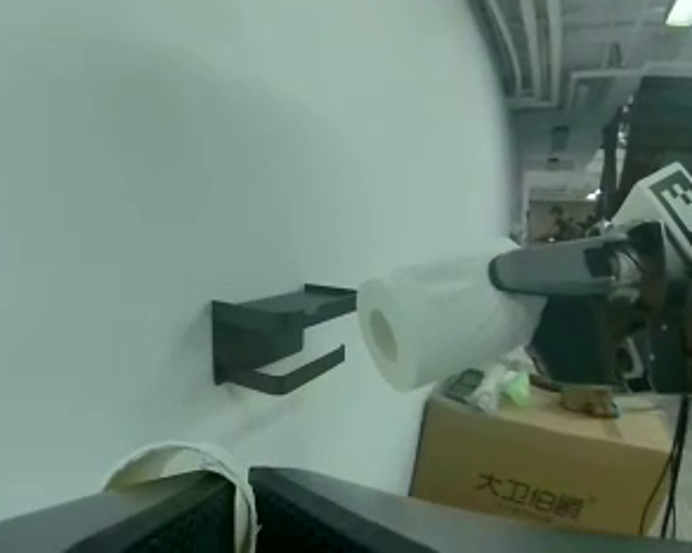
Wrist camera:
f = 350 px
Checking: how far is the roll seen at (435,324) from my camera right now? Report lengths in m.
~0.232 meters
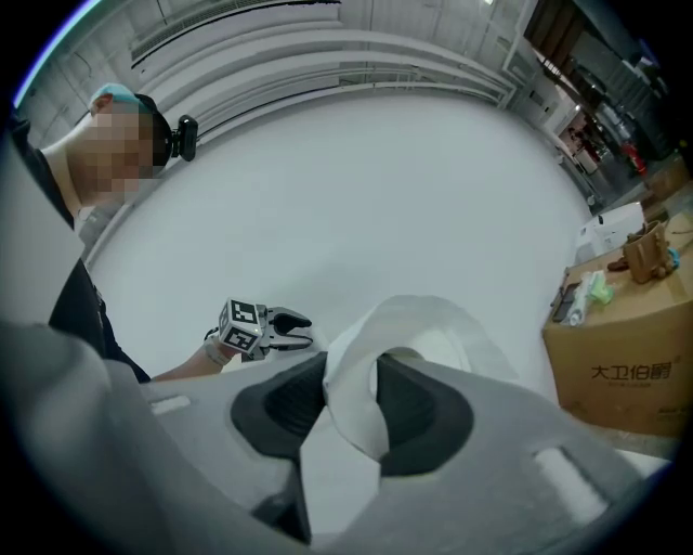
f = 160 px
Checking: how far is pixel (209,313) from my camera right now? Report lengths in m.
~0.465 meters
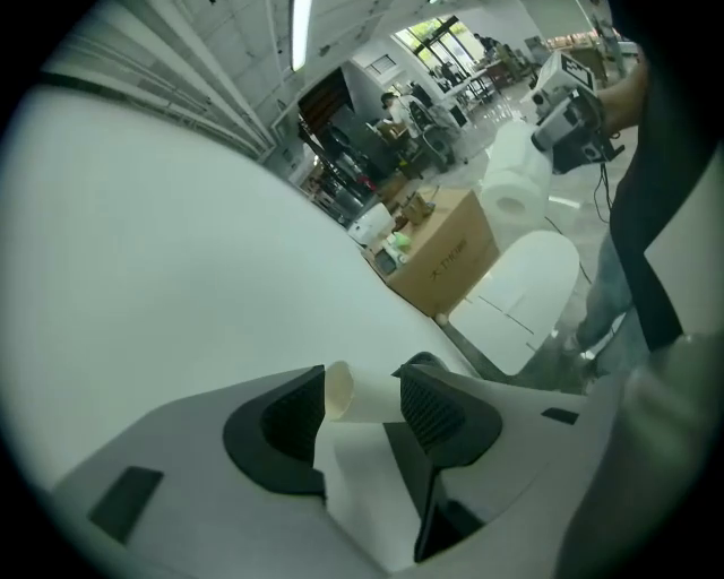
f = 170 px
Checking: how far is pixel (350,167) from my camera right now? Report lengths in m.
~4.040 meters
